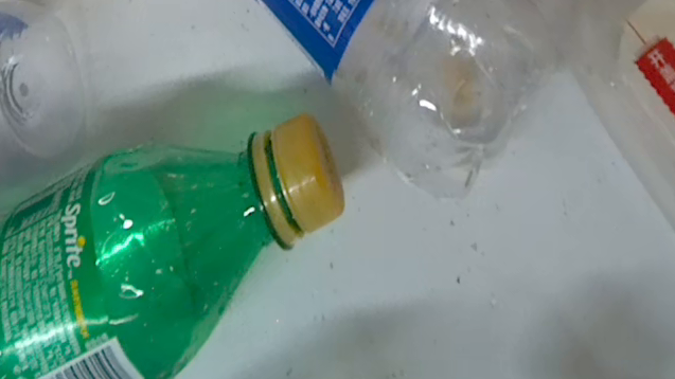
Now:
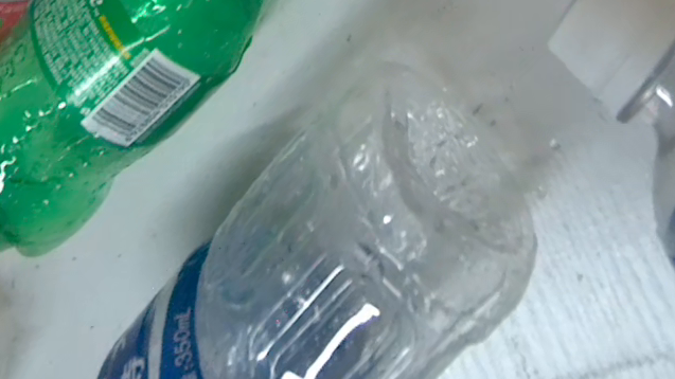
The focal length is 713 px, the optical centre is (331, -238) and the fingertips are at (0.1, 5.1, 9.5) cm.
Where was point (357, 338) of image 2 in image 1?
out of view
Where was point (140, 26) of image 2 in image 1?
[108, 306]
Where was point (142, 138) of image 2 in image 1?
out of view
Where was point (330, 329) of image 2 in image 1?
out of view
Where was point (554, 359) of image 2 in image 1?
out of view
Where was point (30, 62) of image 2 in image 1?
out of view
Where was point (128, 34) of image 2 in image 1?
[93, 309]
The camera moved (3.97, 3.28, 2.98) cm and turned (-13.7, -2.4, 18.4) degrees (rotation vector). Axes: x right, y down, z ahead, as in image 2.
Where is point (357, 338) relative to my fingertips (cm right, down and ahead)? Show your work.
Match in image 1: out of view, so can't triangulate
Depth ≈ 17.1 cm
Right of the camera ≈ 0.6 cm
Down from the camera ≈ 12.9 cm
From the fingertips = (right, down, depth) − fingertips = (0.6, 12.9, 17.1) − (0.1, 5.1, 9.5) = (0.5, 7.8, 7.6) cm
Would the fingertips close on that exact spot? no
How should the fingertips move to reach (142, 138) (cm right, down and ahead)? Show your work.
Match in image 1: out of view, so can't triangulate
Depth ≈ 21.1 cm
Right of the camera ≈ -5.6 cm
Down from the camera ≈ 10.4 cm
From the fingertips = (right, down, depth) − fingertips = (-5.6, 10.4, 21.1) − (0.1, 5.1, 9.5) = (-5.7, 5.3, 11.6) cm
Would the fingertips close on that exact spot? no
